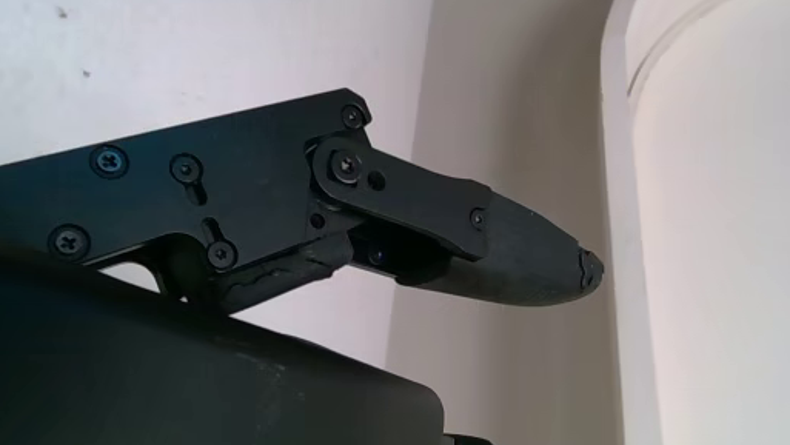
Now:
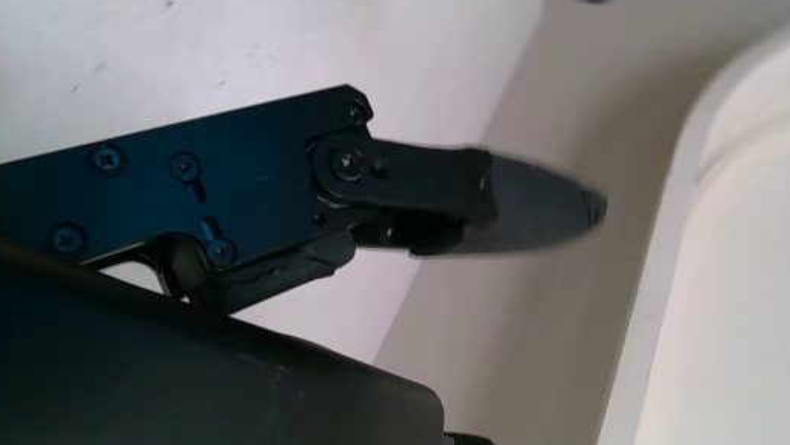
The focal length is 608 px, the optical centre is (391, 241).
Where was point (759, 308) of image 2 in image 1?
[724, 220]
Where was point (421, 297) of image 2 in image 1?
[407, 305]
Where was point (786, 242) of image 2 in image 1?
[728, 152]
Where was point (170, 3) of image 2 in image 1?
[90, 82]
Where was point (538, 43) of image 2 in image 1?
[444, 31]
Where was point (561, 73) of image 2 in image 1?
[474, 53]
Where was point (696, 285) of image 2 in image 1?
[660, 216]
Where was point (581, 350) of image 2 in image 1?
[574, 309]
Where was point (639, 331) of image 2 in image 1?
[624, 274]
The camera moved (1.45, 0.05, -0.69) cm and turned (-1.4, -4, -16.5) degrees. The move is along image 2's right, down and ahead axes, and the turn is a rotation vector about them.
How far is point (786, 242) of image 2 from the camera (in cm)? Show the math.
Same point in image 1: (728, 152)
Lens distortion: small
With the camera's turn undone = (728, 152) rotated by (1.4, 4, 16.5) degrees = (800, 243)
Parallax in x = 800 − 786 = 14 px
Pixels from centre = 800 − 391 = 409 px
Depth = (focal length × move right − pixels from centre × move ahead) / parallax = (608 × 1.45 − 409 × (-0.69)) / 14 = (881.6 − (-282.21)) / 14 = 1163.81 / 14 = 83.1 cm
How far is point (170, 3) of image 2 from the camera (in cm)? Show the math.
Same point in image 1: (90, 82)
Lens distortion: small
With the camera's turn undone = (90, 82) rotated by (1.4, 4, 16.5) degrees = (196, -1)
Parallax in x = 196 − 170 = 26 px
Pixels from centre = 196 − 391 = -195 px
Depth = (focal length × move right − pixels from centre × move ahead) / parallax = (608 × 1.45 − (-195) × (-0.69)) / 26 = (881.6 − 134.55) / 26 = 747.05 / 26 = 28.7 cm
